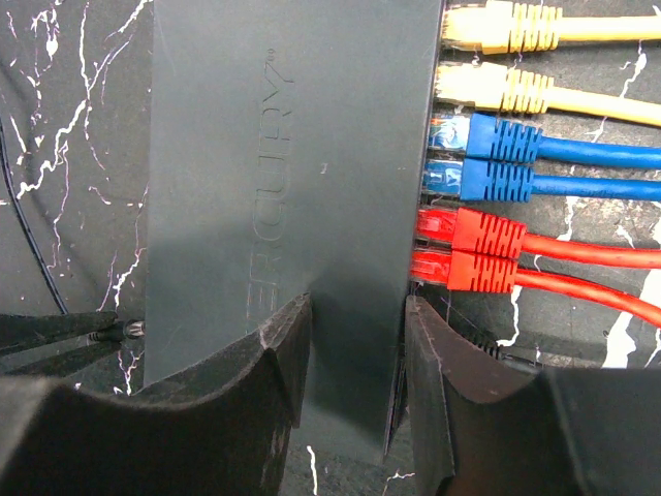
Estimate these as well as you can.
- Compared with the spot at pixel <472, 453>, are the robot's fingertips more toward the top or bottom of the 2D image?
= top
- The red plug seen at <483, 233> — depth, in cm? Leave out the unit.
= 13.9
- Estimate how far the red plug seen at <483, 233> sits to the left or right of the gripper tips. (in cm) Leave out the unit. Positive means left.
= -4.0
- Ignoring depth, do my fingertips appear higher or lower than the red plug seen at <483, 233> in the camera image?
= lower
